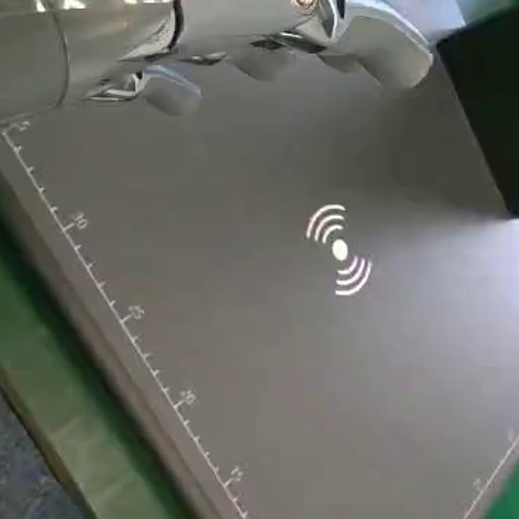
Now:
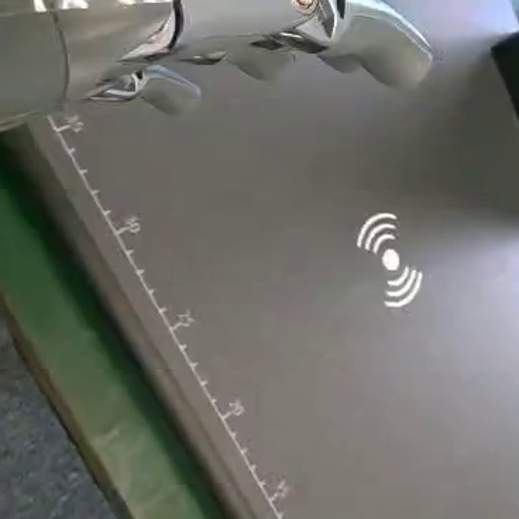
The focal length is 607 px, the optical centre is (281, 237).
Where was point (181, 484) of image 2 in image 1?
[137, 473]
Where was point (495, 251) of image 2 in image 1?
[444, 240]
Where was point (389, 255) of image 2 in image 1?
[339, 246]
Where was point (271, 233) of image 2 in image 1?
[220, 226]
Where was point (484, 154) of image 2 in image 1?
[431, 146]
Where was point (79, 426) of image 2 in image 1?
[34, 420]
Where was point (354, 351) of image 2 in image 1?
[305, 339]
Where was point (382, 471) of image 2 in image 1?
[336, 454]
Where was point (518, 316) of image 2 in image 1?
[467, 302]
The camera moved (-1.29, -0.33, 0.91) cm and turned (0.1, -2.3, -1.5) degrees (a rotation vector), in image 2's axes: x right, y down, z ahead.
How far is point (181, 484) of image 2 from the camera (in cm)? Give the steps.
Same point in image 1: (137, 473)
Lens distortion: small
Without the rotation = (137, 473) rotated by (-0.1, 2.3, 1.5) degrees = (156, 469)
Shift in x = 156 − 181 = -25 px
Pixels from centre = 156 − 281 = -125 px
Depth = (focal length × move right − pixels from centre × move ahead) / shift = (607 × (-1.29) − (-125) × 0.91) / (-25) = (-783.03 − (-113.75)) / (-25) = -669.28 / (-25) = 26.8 cm
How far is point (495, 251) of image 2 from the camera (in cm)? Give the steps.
Same point in image 1: (444, 240)
Lens distortion: small
Without the rotation = (444, 240) rotated by (-0.1, 2.3, 1.5) degrees = (470, 246)
Shift in x = 470 − 495 = -25 px
Pixels from centre = 470 − 281 = 189 px
Depth = (focal length × move right − pixels from centre × move ahead) / shift = (607 × (-1.29) − 189 × 0.91) / (-25) = (-783.03 − 171.99) / (-25) = -955.02 / (-25) = 38.2 cm
